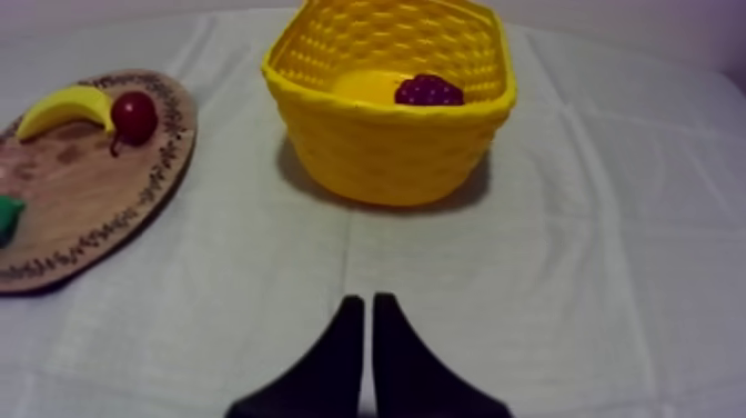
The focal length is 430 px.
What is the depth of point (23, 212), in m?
0.310
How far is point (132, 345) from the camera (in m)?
0.246
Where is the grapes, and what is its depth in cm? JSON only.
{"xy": [429, 92], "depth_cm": 34.6}
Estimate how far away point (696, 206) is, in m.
0.352
